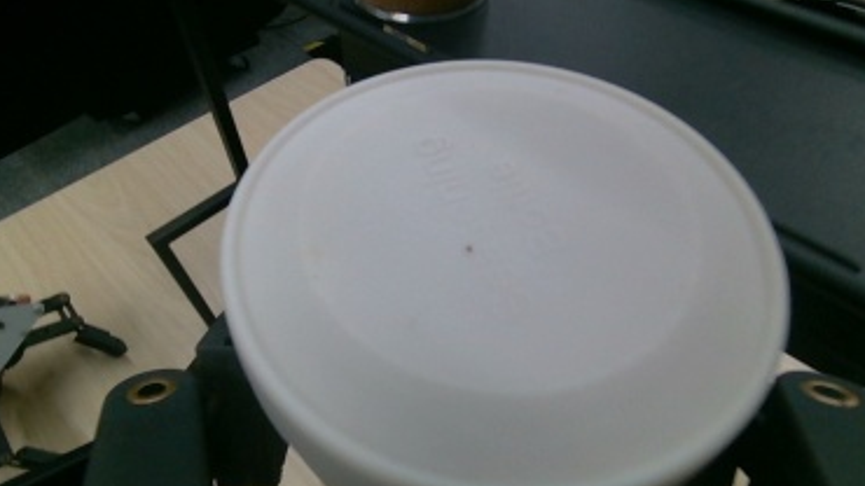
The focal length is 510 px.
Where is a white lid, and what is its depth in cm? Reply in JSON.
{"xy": [506, 286], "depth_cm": 6.8}
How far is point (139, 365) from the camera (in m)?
0.455
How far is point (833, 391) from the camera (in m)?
0.069
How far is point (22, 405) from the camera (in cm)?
42.9
